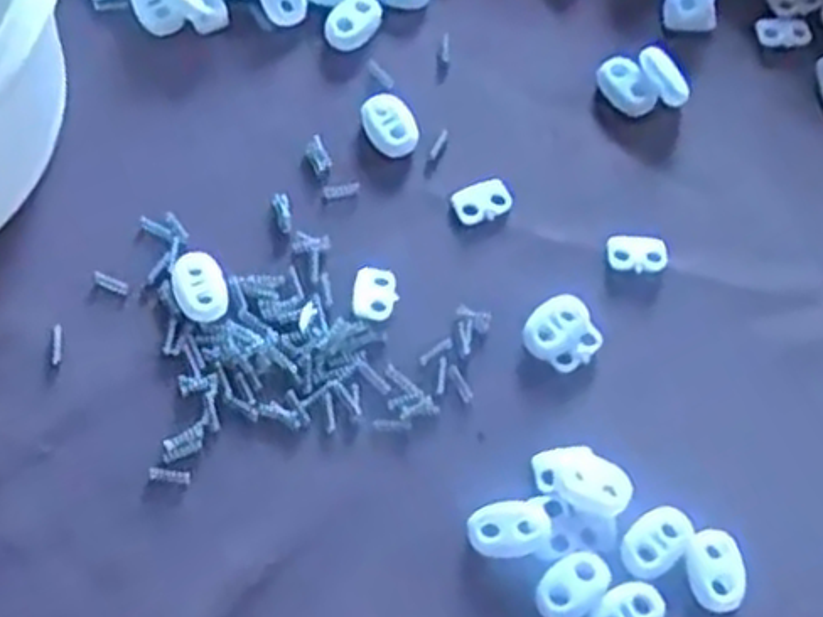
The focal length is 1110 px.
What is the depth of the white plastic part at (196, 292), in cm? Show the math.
Endpoints: (200, 251), (200, 325)
Physical span: about 2.2 cm
Span in pixels = 325 - 251 = 74 px
Distance = focal length * physical span / span in pixels = 1110 * 2.2 / 74 = 33.0 cm
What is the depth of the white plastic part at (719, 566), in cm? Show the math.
Endpoints: (715, 529), (716, 614)
Physical span: about 2.4 cm
Span in pixels = sqrt((716 - 715)^2 + (614 - 529)^2) = 85 px
Distance = focal length * physical span / span in pixels = 1110 * 2.4 / 85 = 31.3 cm
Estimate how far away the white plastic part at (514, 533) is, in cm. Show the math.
Endpoints: (466, 529), (552, 529)
Physical span: about 2.4 cm
Span in pixels = 552 - 466 = 86 px
Distance = focal length * physical span / span in pixels = 1110 * 2.4 / 86 = 31.0 cm
